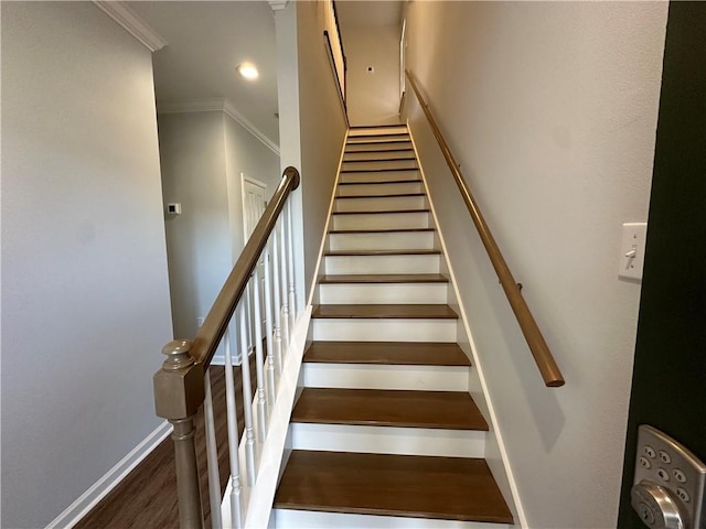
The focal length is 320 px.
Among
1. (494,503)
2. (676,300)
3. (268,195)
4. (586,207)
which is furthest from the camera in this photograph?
(268,195)

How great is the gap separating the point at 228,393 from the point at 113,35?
7.25ft

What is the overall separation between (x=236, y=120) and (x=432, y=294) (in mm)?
2920

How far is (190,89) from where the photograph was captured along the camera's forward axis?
2.98 m

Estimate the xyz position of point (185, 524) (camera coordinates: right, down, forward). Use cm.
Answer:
(-39, 60, 75)

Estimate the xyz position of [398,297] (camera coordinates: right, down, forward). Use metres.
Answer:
(0.31, 0.22, 2.15)

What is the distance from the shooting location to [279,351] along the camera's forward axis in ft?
5.02

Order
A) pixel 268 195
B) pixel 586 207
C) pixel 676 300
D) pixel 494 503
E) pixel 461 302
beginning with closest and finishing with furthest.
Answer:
pixel 676 300, pixel 586 207, pixel 494 503, pixel 461 302, pixel 268 195

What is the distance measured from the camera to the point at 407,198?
2955 millimetres

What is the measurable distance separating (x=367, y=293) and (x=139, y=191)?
1643 mm

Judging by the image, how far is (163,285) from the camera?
2.32 meters

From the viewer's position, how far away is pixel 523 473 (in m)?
1.09

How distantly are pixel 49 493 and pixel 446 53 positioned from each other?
328 centimetres

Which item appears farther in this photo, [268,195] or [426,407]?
[268,195]

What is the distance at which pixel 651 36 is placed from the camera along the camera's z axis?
594mm

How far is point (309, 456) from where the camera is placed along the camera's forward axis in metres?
1.42

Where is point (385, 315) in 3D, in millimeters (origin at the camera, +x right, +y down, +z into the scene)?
(190, 300, 1885)

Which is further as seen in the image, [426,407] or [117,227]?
[117,227]

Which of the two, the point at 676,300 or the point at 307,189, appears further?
the point at 307,189

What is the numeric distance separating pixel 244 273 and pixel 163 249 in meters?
1.63

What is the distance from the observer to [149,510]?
167 centimetres

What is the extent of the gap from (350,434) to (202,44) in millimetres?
2679

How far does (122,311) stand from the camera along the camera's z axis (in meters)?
1.95
